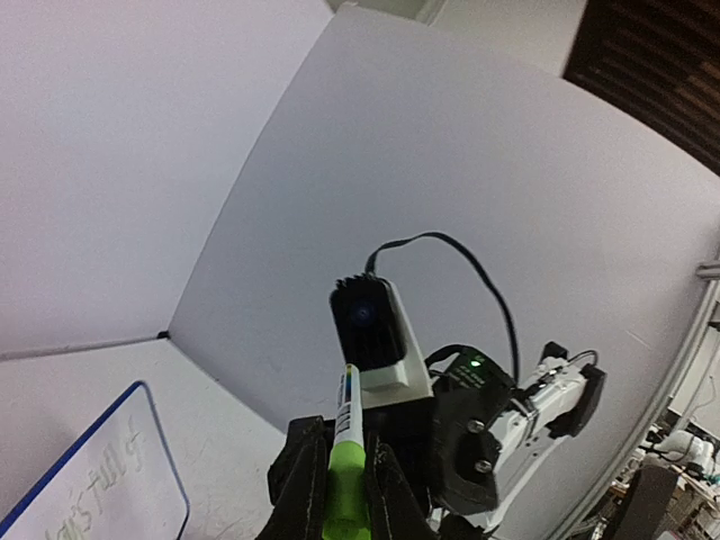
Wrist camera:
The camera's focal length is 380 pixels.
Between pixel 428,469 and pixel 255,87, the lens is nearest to pixel 428,469.
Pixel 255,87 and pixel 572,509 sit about 44.8 in from each other.
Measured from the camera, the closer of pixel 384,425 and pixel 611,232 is pixel 384,425.
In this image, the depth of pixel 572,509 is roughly 23.3 in.
